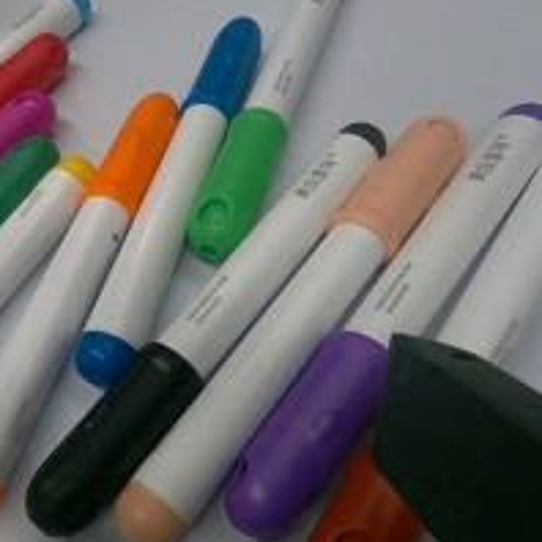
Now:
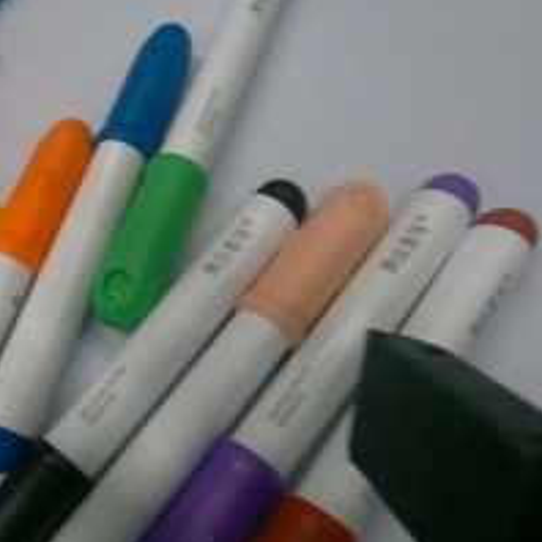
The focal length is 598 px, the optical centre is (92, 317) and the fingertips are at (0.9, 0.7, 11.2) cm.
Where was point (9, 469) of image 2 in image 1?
[116, 375]
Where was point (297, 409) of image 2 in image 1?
[403, 297]
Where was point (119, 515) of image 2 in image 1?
[237, 404]
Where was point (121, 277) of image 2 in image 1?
[217, 206]
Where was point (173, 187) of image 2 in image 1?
[257, 134]
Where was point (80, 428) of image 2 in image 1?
[190, 328]
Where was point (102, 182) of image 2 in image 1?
[190, 136]
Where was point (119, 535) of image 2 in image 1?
[237, 422]
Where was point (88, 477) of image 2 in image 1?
[201, 372]
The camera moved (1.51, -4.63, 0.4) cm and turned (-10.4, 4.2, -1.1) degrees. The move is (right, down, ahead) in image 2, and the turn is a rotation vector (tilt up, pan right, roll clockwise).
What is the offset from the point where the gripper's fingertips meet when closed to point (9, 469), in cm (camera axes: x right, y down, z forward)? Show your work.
Match in image 1: (116, 375)
Lens distortion: small
Corrected for the turn = (116, 375) rotated by (10.4, -4.2, 1.1) degrees = (72, 266)
Shift in y = 266 - 469 = -203 px
Pixels from centre = 266 - 317 = -51 px
Depth = (focal length · move down - pixels from centre · move ahead) / shift = (598 · (-4.63) - (-51) · 0.4) / (-203) = (-2768.74 - (-20.4)) / (-203) = -2748.34 / (-203) = 13.5 cm
Right of the camera = (x - centre x) · depth / focal length = (9 - 92) · 13.5 / 598 = -1.9 cm
Down from the camera = (y - centre y) · depth / focal length = (469 - 317) · 13.5 / 598 = 3.4 cm
Offset = (right, down, depth) - fingertips = (-1.9, 3.4, 13.5) - (0.9, 0.7, 11.2) = (-2.8, 2.7, 2.3) cm
Between the fingers? no
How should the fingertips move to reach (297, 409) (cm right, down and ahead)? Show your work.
Match in image 1: (403, 297)
Lens distortion: small
Corrected for the turn = (403, 297) rotated by (10.4, -4.2, 1.1) degrees = (356, 195)
Shift in y = 195 - 409 = -214 px
Pixels from centre = 195 - 317 = -122 px
Depth = (focal length · move down - pixels from centre · move ahead) / shift = (598 · (-4.63) - (-122) · 0.4) / (-214) = (-2768.74 - (-48.8)) / (-214) = -2719.94 / (-214) = 12.7 cm
Right of the camera = (x - centre x) · depth / focal length = (297 - 92) · 12.7 / 598 = 4.4 cm
Down from the camera = (y - centre y) · depth / focal length = (409 - 317) · 12.7 / 598 = 2.0 cm
Offset = (right, down, depth) - fingertips = (4.4, 2.0, 12.7) - (0.9, 0.7, 11.2) = (3.5, 1.3, 1.5) cm
Between the fingers? maybe
